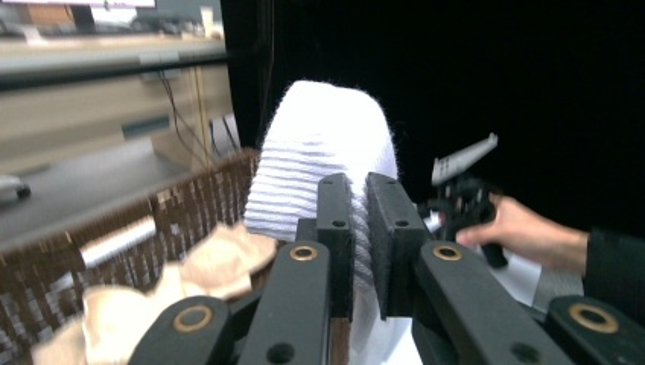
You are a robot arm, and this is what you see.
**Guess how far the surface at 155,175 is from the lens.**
Roughly 1.886 m.

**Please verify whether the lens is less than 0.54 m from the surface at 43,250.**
Yes.

